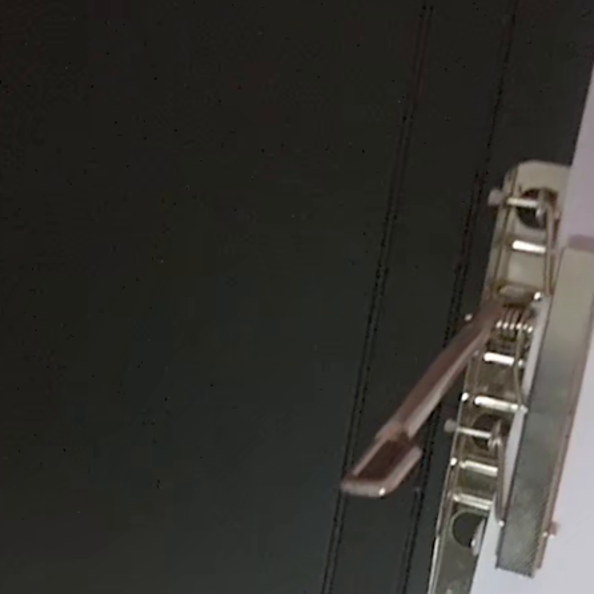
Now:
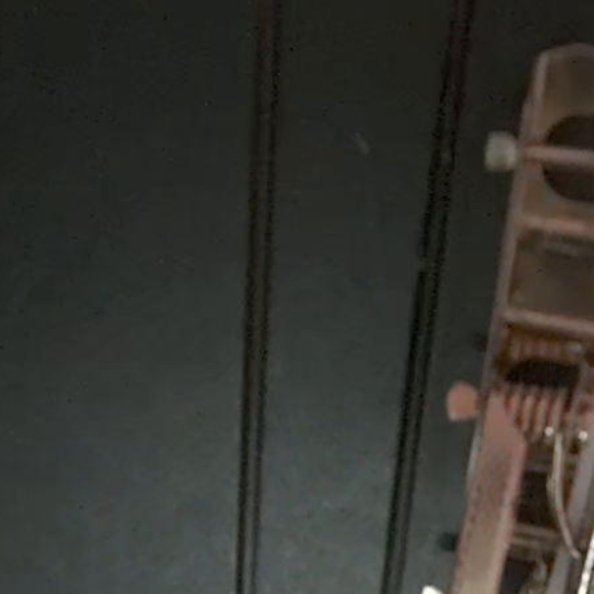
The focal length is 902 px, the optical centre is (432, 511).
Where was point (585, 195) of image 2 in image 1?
[534, 225]
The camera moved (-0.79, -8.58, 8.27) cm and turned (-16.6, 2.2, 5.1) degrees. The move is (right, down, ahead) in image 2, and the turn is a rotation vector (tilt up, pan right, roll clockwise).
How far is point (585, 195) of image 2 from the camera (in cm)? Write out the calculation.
Same point in image 1: (534, 225)
Lens distortion: small, but non-square pixels can throw off triangulation
Depth ≈ 9.3 cm
